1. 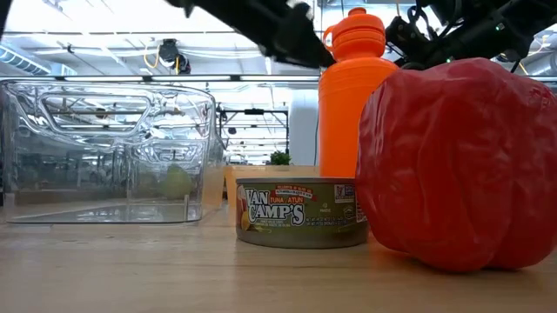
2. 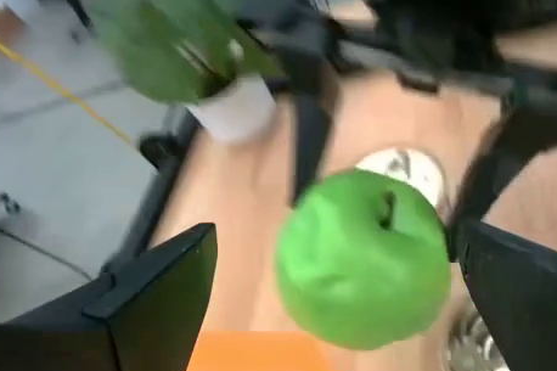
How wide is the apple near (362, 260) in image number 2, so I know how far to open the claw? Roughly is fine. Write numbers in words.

seven centimetres

